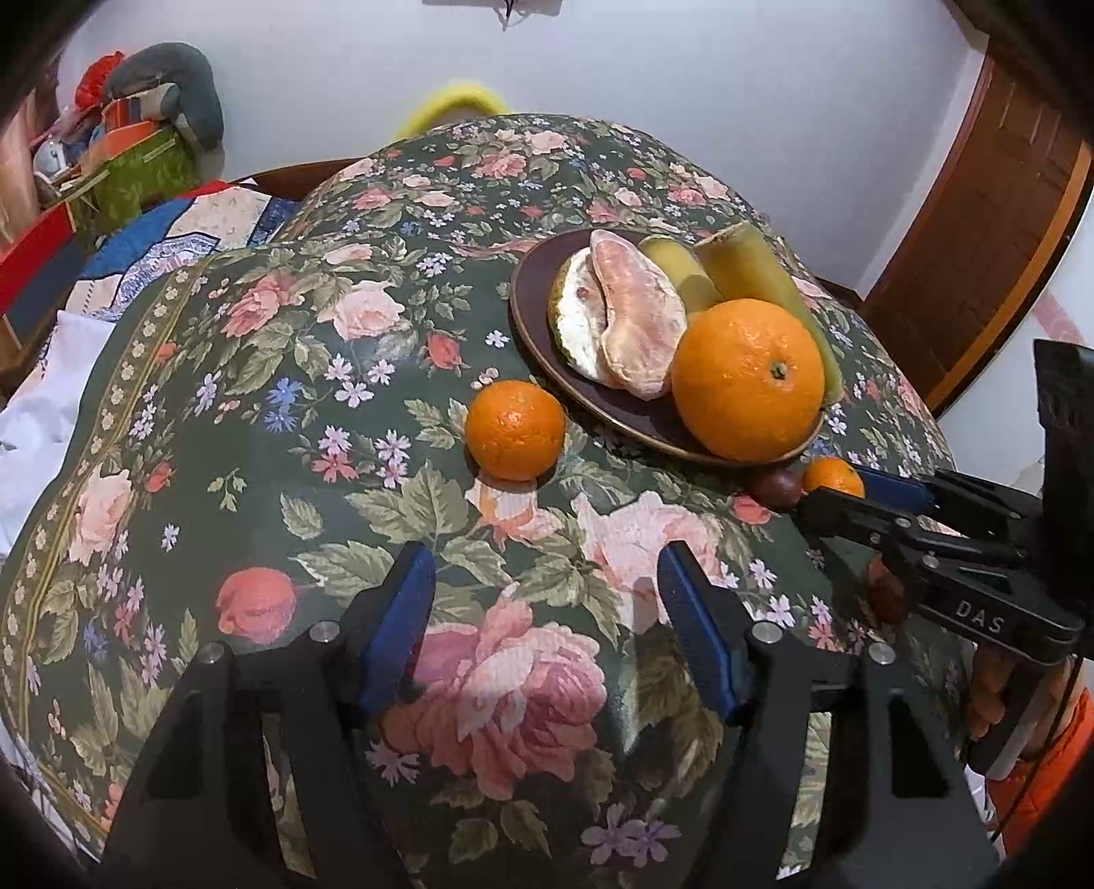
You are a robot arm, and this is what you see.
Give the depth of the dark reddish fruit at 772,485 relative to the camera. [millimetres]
Roughly 166 mm from the viewpoint.
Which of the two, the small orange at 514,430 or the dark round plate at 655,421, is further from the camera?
The dark round plate sits farther back.
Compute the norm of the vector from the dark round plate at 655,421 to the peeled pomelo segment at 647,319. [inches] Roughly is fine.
Just about 2 in.
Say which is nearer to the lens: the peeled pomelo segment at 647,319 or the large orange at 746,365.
Going with the large orange.
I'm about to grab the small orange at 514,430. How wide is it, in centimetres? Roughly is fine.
Roughly 4 cm.
